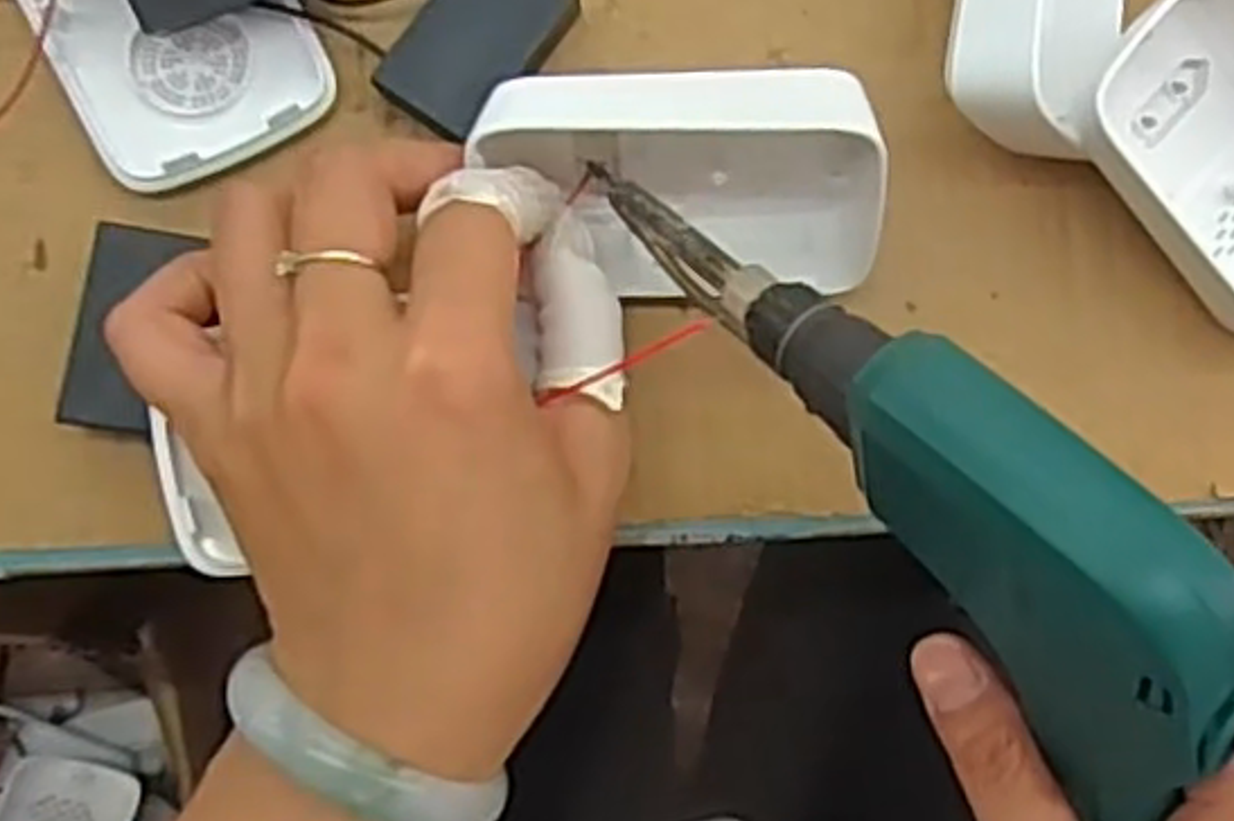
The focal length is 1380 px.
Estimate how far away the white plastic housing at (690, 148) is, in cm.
33.7
